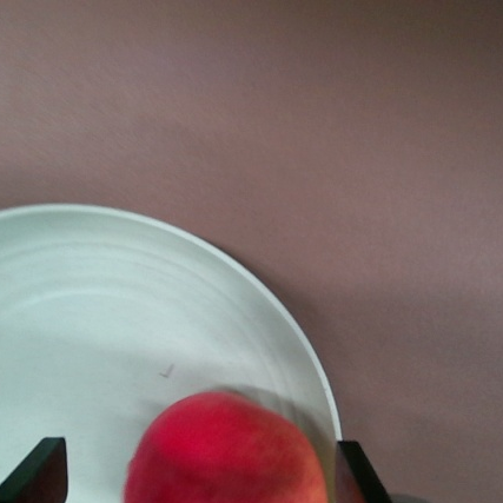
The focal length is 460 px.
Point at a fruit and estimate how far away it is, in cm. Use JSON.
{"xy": [225, 483], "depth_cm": 15.3}
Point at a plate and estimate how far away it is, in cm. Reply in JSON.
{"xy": [31, 342], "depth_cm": 20.7}
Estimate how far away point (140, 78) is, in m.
0.193
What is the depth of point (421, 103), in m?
0.195
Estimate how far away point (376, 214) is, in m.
0.201
